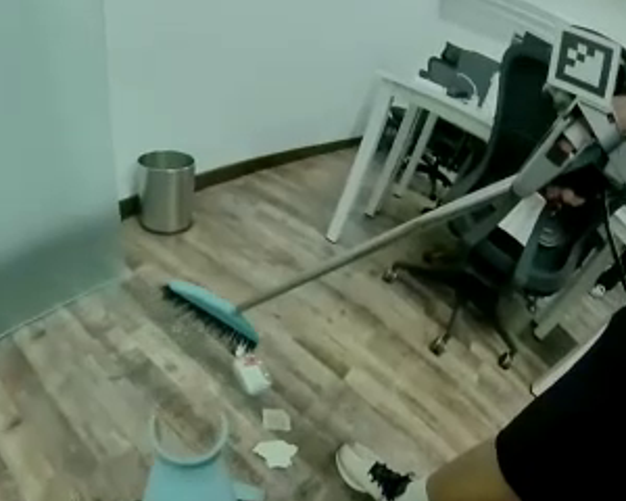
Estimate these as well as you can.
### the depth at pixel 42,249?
about 66.9 cm

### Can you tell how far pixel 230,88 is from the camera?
about 153.8 cm

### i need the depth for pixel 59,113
about 59.5 cm

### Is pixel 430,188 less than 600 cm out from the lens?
yep

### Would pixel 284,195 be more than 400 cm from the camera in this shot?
nope

